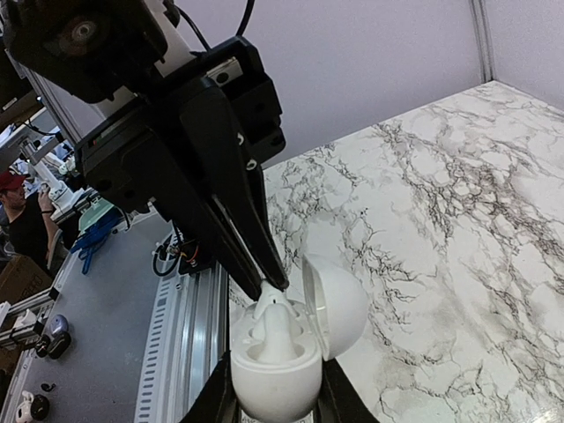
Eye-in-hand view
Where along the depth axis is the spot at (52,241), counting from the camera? 128 centimeters
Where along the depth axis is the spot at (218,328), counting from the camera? 37 centimeters
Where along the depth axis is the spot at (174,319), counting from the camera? 42 centimeters
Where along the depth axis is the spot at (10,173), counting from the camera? 121 centimeters
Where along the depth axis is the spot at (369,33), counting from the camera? 56 centimeters
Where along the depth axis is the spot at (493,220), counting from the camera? 32 centimeters
